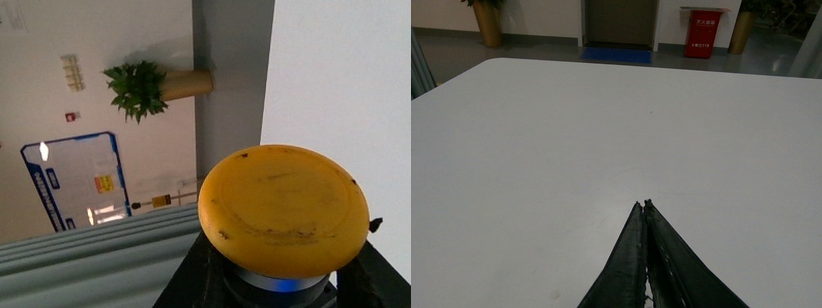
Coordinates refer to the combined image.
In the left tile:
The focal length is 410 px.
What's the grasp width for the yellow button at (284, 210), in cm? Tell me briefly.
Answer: The estimated width of the yellow button at (284, 210) is 3.4cm.
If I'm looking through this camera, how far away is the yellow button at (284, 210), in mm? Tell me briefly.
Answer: Looking through the camera, the yellow button at (284, 210) is about 80mm away.
